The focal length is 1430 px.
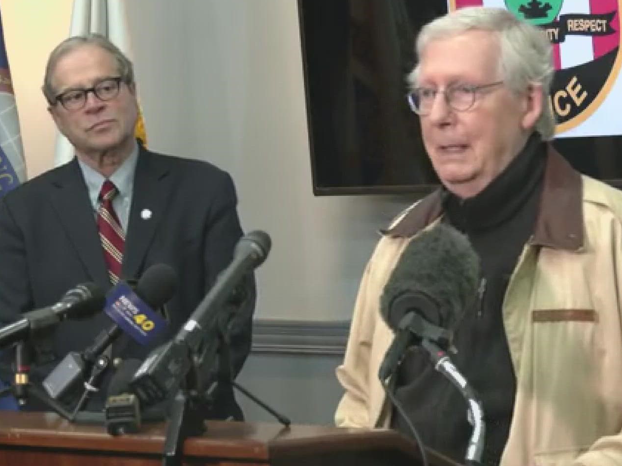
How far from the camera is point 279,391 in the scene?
5.06m

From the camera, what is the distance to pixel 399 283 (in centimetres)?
200

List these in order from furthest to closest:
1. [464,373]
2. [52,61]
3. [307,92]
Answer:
[307,92] > [52,61] > [464,373]

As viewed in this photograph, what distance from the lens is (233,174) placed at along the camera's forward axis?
16.7 ft

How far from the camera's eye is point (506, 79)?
271 cm

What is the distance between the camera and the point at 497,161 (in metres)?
2.73

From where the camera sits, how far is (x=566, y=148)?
168 inches

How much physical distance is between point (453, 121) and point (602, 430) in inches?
25.1

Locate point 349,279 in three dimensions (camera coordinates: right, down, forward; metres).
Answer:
(0.13, 0.16, 4.86)

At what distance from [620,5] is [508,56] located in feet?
4.99

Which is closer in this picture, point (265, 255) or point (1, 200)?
point (265, 255)

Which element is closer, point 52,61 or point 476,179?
point 476,179

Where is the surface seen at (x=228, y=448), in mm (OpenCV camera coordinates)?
(-108, 282, 1880)

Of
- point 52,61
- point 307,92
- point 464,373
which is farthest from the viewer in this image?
point 307,92

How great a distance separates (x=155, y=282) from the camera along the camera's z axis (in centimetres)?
227

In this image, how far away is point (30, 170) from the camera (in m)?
5.74

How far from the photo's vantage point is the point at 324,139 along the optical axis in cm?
475

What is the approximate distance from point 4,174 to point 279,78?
1038 millimetres

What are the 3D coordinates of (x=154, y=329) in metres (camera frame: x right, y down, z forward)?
(-0.23, 0.14, 2.15)

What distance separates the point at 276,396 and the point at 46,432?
3.02 m

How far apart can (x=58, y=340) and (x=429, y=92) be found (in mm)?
1541

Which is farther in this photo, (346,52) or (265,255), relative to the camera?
(346,52)

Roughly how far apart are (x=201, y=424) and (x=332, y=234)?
2924 mm
